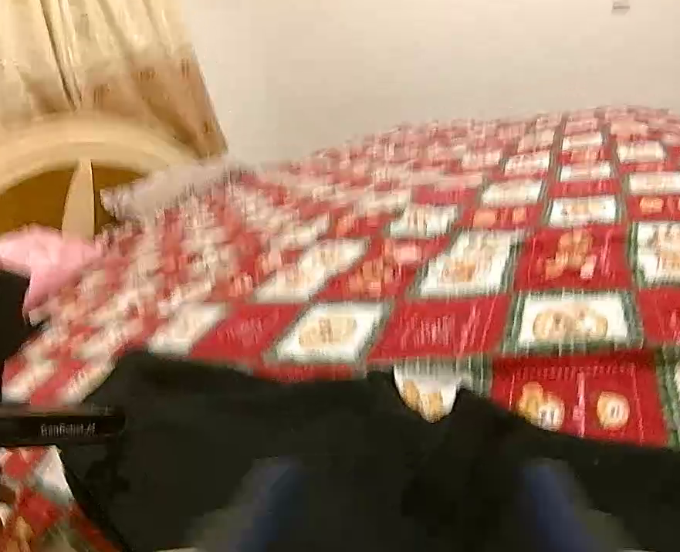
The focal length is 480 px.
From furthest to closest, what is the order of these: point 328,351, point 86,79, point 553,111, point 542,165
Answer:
point 553,111
point 86,79
point 542,165
point 328,351

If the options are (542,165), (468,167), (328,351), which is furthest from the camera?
(468,167)

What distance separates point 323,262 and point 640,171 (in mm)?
450

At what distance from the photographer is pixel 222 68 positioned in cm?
242.2

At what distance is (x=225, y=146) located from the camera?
2.433m

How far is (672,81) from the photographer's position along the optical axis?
5.682ft

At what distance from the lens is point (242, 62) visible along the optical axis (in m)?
2.435

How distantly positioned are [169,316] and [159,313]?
0.046 meters

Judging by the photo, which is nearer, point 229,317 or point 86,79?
point 229,317

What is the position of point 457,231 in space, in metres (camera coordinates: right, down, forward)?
(0.129, -0.051, 0.516)

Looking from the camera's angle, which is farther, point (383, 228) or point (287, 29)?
point (287, 29)

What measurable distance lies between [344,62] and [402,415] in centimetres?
237.8

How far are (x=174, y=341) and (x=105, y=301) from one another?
0.386 m

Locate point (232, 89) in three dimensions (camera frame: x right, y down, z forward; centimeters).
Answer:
(-61.5, -104.7, 246.5)

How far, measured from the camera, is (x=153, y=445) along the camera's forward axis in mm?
279

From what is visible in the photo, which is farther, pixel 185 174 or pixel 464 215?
pixel 185 174

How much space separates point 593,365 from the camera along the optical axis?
239mm

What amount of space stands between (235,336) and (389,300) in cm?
14.8

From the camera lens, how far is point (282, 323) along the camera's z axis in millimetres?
434

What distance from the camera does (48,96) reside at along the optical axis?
5.138ft

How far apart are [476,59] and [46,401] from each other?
2.225 metres

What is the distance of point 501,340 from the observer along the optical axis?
0.979ft

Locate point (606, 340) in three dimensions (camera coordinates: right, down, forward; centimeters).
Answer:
(15.8, 3.5, 24.9)
